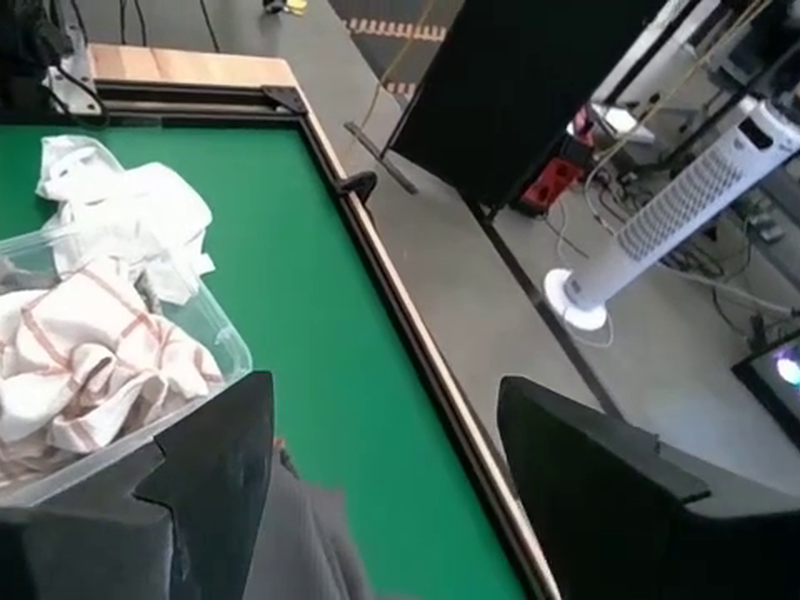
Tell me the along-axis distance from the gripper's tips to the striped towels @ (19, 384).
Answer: That'd be 216 millimetres.
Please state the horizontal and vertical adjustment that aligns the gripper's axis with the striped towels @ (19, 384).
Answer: The gripper should go 223 millimetres to the left and 120 millimetres down.
